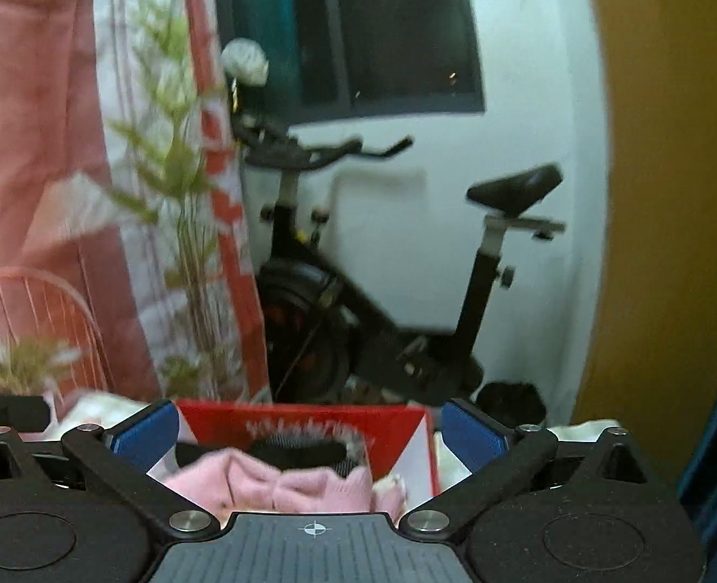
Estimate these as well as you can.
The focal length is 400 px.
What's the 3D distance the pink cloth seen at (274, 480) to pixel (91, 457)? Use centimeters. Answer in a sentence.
A string stretched from the pink cloth seen at (274, 480) to pixel (91, 457) would measure 31.6cm.
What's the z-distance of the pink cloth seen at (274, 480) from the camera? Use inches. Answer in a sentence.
Measured from the camera, the pink cloth seen at (274, 480) is 13.6in away.
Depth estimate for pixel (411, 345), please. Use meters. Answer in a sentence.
The z-distance from the camera to pixel (411, 345) is 0.974m.
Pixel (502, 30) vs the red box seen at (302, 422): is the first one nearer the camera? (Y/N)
N
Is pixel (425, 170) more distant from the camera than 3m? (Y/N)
N
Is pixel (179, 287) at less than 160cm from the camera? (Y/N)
Y
